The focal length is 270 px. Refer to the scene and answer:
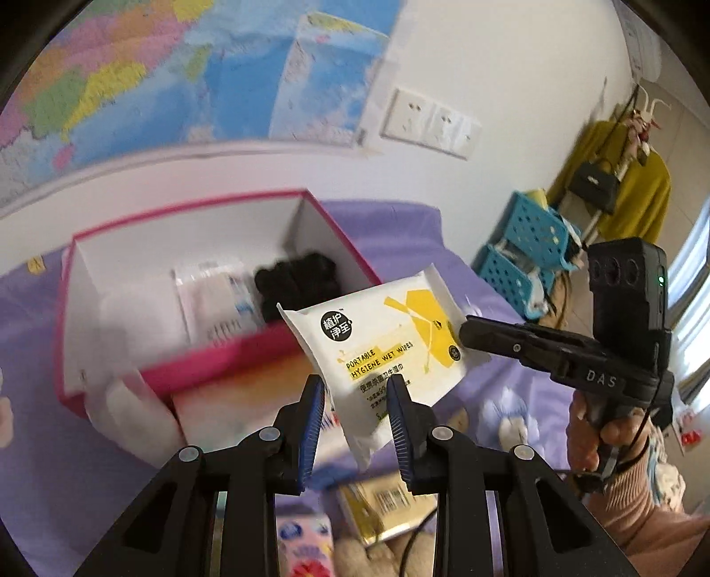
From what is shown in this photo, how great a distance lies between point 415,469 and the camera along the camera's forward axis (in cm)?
6.7

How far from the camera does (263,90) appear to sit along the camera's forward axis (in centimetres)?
22.8

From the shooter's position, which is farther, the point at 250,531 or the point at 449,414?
the point at 449,414

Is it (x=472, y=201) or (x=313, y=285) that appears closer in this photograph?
(x=313, y=285)

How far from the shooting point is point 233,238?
296 mm

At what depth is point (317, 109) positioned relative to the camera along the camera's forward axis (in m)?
0.284

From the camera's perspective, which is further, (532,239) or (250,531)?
(532,239)

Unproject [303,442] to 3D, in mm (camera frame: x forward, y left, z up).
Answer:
(77, 16, -41)

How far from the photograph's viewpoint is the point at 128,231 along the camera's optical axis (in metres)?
0.201

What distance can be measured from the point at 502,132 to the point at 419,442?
0.679 meters

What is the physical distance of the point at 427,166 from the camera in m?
0.456

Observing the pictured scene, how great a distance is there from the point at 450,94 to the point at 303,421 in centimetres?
51.5

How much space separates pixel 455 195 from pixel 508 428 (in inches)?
19.93

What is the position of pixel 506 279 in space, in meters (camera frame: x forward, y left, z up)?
(0.800, -0.496, 0.103)

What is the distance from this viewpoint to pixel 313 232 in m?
0.312

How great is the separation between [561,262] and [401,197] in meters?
0.543

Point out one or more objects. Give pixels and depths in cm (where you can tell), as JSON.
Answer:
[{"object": "beige plush", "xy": [368, 554]}, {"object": "open pink box", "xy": [221, 355], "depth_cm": 16.8}, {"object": "small pink packet", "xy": [306, 545]}, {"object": "yellow box", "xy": [381, 501], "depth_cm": 17.2}]

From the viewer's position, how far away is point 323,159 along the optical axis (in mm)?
351
